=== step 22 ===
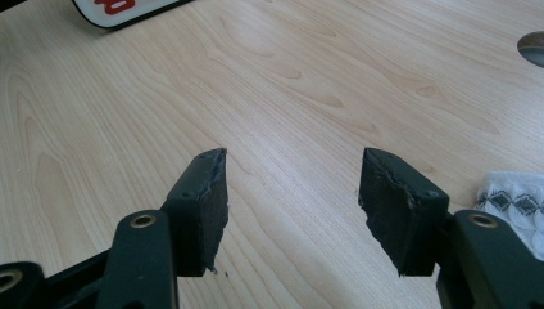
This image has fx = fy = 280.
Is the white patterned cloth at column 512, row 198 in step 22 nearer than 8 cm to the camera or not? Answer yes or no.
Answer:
no
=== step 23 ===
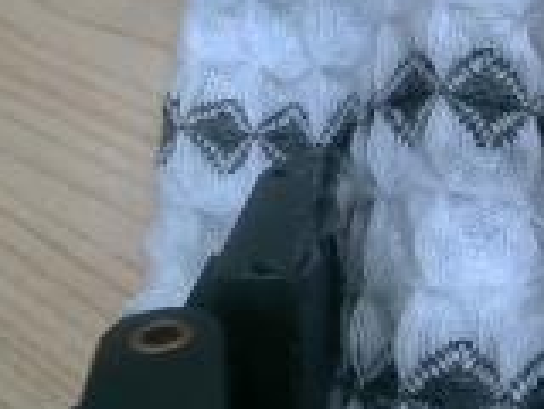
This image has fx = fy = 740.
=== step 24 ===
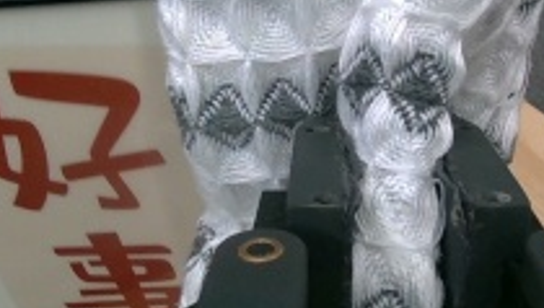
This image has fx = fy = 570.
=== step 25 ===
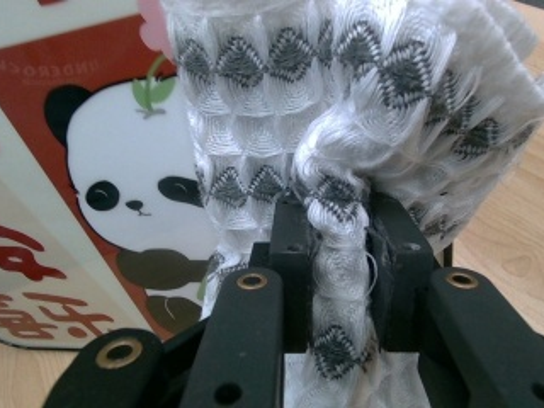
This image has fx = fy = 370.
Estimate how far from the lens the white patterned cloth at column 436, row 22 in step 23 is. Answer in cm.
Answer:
7.9 cm
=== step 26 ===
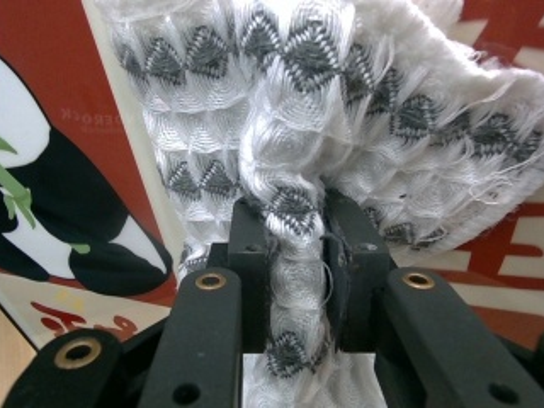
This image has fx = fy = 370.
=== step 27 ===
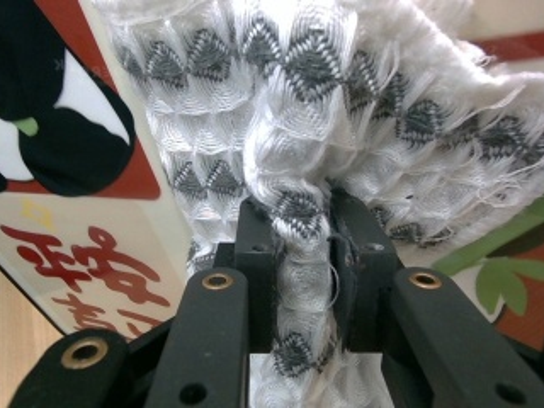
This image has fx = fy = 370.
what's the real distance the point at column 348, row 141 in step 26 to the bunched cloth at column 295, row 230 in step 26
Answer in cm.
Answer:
2.2 cm
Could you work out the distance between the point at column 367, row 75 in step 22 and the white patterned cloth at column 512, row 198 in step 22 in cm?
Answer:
13.9 cm
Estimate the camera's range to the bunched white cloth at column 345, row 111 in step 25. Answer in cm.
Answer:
7.8 cm
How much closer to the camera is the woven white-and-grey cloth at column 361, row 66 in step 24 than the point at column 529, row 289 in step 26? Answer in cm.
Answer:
3.4 cm
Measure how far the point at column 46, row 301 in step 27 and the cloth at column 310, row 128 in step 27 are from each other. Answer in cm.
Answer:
23.8 cm
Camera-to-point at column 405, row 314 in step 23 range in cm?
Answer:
7.4 cm
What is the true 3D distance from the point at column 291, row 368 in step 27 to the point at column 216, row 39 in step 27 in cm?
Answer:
7.4 cm
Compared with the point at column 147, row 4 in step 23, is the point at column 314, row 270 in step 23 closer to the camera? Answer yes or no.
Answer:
yes
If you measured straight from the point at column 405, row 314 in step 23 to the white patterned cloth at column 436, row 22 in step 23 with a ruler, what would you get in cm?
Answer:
3.2 cm
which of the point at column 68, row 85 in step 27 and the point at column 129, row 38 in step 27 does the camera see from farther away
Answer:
the point at column 68, row 85 in step 27
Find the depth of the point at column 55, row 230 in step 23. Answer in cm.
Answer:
12.5 cm
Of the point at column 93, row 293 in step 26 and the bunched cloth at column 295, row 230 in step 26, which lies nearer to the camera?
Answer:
the bunched cloth at column 295, row 230 in step 26
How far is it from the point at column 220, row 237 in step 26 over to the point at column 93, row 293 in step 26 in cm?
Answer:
12.8 cm
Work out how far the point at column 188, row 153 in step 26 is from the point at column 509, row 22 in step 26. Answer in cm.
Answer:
8.0 cm
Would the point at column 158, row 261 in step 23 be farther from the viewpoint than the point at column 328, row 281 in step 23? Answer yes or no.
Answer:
yes
